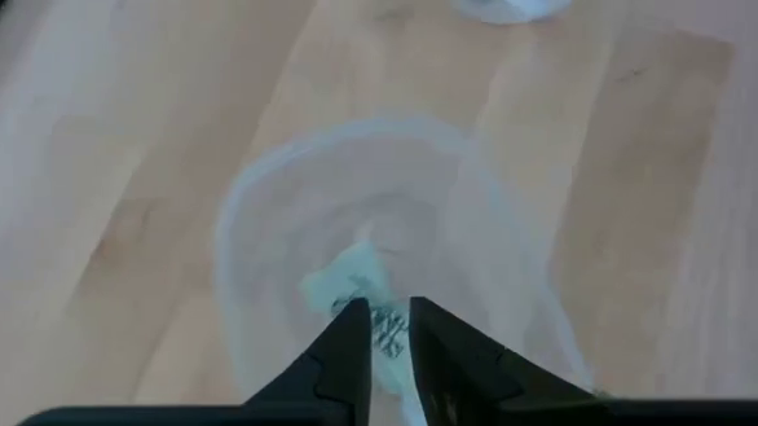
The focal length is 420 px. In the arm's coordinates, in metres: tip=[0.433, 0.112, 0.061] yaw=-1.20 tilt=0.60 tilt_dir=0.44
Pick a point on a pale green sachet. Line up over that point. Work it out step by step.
Pale green sachet: at (351, 285)
Going straight down, the gripper lands at: (380, 321)
Gap right in the picture: about -0.012 m
Gap up in the picture: about 0.014 m
Picture right, in the arm's axes = (cos(yaw), sin(yaw)) = (cos(-1.20), sin(-1.20)) = (0.362, -0.932)
Picture up, in the arm's axes = (-sin(yaw), cos(yaw)) = (0.932, 0.362)
Move = gap right * picture right + gap up * picture up = -0.012 * (0.362, -0.932) + 0.014 * (0.932, 0.362) = (0.009, 0.016) m
Target = tip + move = (0.433, 0.112) + (0.009, 0.016) = (0.442, 0.128) m
Distance to move = sqrt(0.009^2 + 0.016^2) = 0.018 m
Lined up already (within 0.02 m)? 0.018 < 0.02, so yes
